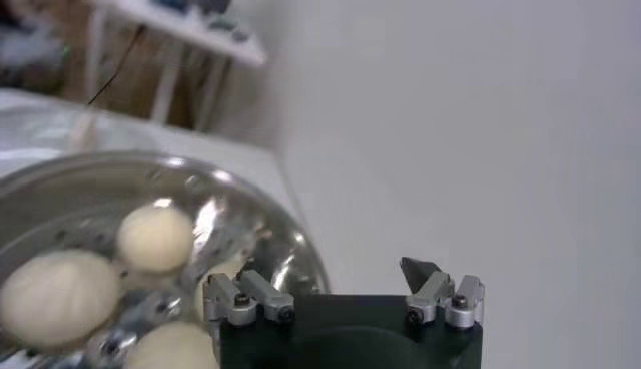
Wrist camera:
Straight-line distance, the surface at (394, 343) to the baozi located at (154, 238): 279 mm.
The surface at (164, 328) appears at a camera distance of 266 mm.
The z-distance from the camera to the baozi located at (154, 238) is 327 mm.
Between the surface at (358, 135) and the surface at (456, 25), the more distant from the lens is the surface at (358, 135).
Of the two, the surface at (406, 43) and the surface at (535, 231), the one nearest the camera is the surface at (535, 231).
